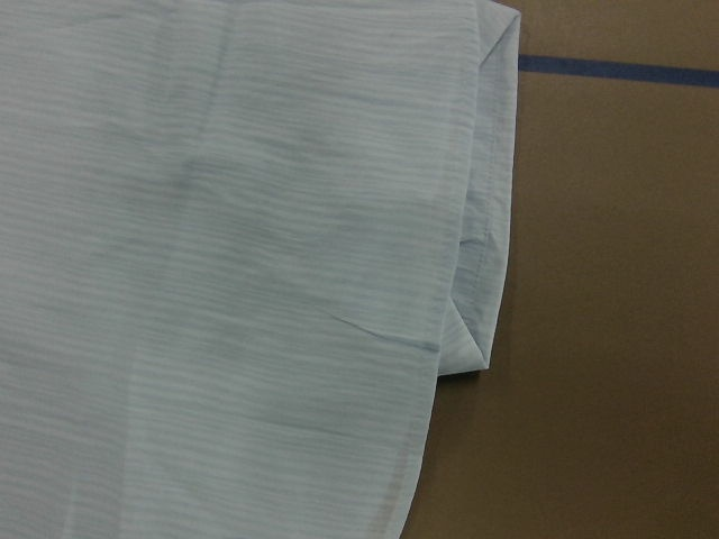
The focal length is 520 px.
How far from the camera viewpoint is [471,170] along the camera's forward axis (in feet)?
0.94

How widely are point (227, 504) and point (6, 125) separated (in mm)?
249

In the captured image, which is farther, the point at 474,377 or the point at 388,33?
the point at 388,33

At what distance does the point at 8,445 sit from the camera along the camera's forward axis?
0.28 meters

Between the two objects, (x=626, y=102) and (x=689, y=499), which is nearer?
(x=689, y=499)

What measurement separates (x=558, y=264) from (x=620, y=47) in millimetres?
130

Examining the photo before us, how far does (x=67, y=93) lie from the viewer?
0.982 ft

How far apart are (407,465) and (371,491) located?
23mm

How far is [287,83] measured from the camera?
294 millimetres

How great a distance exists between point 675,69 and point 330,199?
208 mm

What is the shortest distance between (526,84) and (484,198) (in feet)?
0.23

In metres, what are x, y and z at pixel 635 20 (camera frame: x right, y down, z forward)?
(0.157, -0.141, 0.296)

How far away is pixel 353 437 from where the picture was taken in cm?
27.1

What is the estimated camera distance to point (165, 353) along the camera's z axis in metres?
0.28

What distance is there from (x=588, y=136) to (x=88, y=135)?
28.2 cm

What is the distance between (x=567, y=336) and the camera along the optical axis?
0.902 ft

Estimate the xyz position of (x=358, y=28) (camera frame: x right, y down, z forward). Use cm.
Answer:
(-0.1, -13.8, 30.0)

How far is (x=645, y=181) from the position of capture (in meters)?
0.28

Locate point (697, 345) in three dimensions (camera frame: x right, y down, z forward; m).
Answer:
(0.177, 0.041, 0.273)

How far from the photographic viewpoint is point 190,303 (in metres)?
0.28
